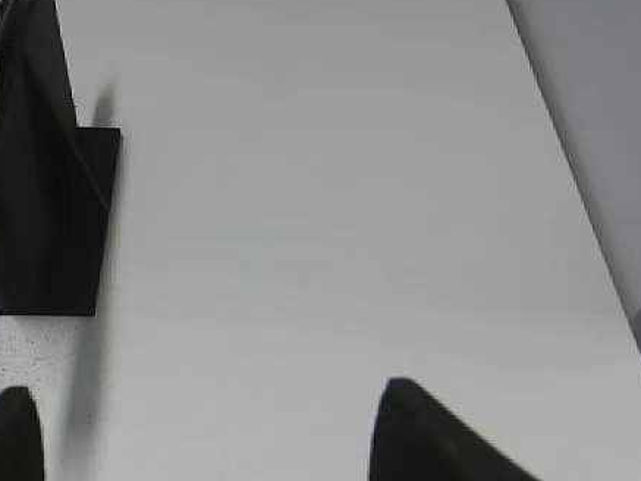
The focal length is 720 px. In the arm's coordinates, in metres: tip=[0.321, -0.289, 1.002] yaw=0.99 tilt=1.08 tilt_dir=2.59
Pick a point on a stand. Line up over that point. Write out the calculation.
Stand: at (47, 186)
Spot straight below the gripper: below the picture
Offset right in the picture ≈ -0.097 m
Offset up in the picture ≈ 0.243 m
Picture right, in the arm's axes = (cos(yaw), sin(yaw)) = (cos(0.99), sin(0.99)) = (0.549, 0.836)
Picture up, in the arm's axes = (-sin(yaw), cos(yaw)) = (-0.836, 0.549)
Move = offset right × picture right + offset up × picture up = -0.097 × (0.549, 0.836) + 0.243 × (-0.836, 0.549) = (-0.256, 0.052) m
Target = tip + move = (0.321, -0.289) + (-0.256, 0.052) = (0.065, -0.237) m
Length of the move = √((-0.256)² + 0.052²) = 0.261 m
Already lined up (within 0.02 m)? 0.261 ≥ 0.02, so no
